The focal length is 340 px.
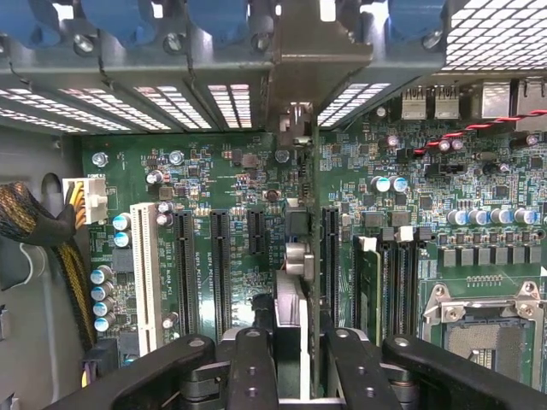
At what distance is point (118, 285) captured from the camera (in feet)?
0.62

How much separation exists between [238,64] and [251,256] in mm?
128

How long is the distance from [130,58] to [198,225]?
0.396 ft

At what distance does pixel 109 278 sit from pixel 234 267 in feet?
0.23

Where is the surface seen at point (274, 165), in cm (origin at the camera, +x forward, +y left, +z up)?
(18.9, -0.1, 2.5)

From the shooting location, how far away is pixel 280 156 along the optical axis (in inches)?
7.38

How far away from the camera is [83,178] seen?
0.16 meters

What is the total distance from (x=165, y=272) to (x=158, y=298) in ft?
0.05

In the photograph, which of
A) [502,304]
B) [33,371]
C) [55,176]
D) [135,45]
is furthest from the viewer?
[502,304]

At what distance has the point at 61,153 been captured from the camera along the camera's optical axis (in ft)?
0.58

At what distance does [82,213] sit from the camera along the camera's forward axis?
0.16m

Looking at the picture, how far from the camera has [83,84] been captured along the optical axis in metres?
0.09

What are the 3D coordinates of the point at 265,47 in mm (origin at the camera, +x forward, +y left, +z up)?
(79, 2, 38)

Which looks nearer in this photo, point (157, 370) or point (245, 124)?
point (157, 370)

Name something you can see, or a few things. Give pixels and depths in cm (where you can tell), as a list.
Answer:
- green motherboard (231, 188): 18.9 cm
- processor socket (487, 325): 20.1 cm
- gpu (299, 256)

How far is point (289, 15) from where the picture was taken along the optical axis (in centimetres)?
7.6

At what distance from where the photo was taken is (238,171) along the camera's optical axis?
18.8 centimetres

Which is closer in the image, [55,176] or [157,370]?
[157,370]
